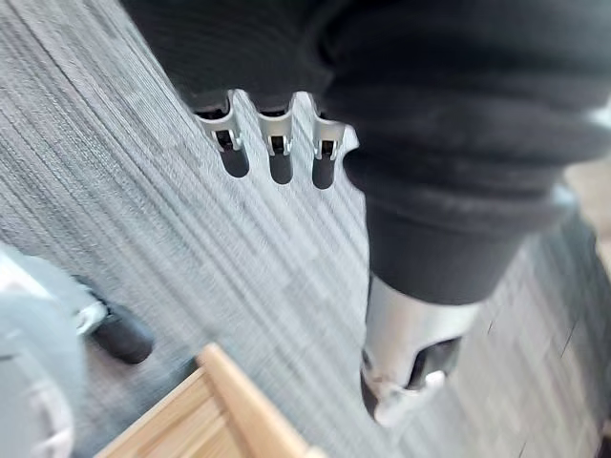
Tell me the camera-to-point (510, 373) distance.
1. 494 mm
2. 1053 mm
2. 1053 mm
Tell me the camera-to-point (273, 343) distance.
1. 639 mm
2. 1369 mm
1. 639 mm
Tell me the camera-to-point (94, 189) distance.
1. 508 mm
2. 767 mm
1. 508 mm
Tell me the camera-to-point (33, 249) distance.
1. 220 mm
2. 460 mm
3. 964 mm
2. 460 mm
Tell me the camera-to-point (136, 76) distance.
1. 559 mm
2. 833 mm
1. 559 mm
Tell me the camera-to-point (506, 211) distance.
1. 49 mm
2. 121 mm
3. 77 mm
3. 77 mm
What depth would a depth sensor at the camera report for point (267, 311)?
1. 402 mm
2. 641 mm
2. 641 mm
